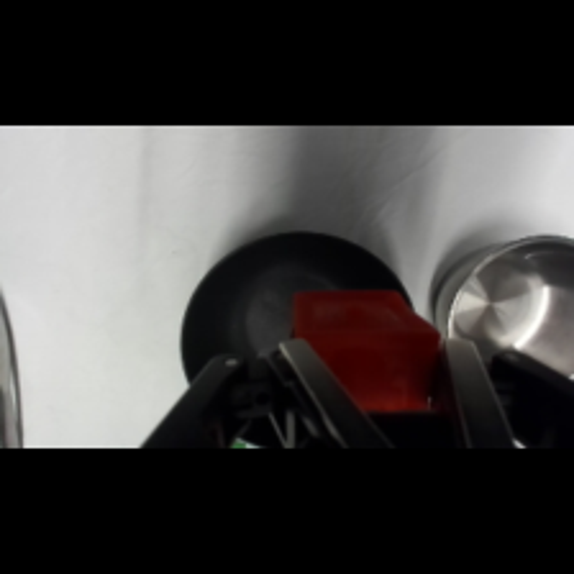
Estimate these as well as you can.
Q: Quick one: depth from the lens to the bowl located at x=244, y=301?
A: 28.0 centimetres
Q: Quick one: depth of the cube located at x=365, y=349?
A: 11.9 centimetres
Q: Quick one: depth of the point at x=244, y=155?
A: 25.8 centimetres
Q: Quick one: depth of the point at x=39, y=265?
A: 27.2 centimetres
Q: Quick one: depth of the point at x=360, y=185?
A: 26.6 centimetres
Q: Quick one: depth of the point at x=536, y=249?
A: 25.4 centimetres
